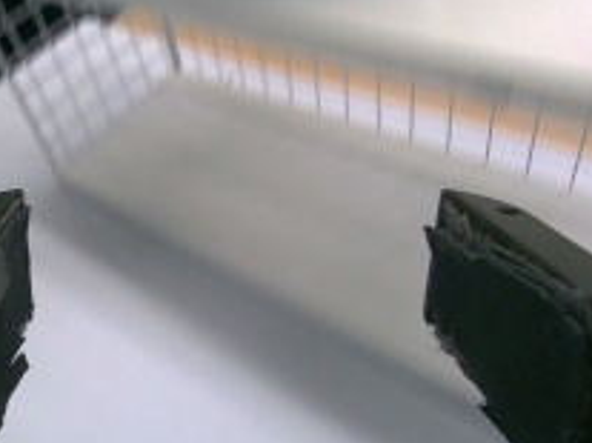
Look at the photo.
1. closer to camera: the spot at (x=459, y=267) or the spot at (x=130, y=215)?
The spot at (x=459, y=267)
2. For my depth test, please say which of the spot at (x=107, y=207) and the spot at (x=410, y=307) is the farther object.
The spot at (x=107, y=207)
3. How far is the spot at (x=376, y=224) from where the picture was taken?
~0.403 m
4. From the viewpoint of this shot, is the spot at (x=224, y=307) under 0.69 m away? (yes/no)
Yes
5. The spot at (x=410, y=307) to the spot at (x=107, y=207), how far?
~0.232 m
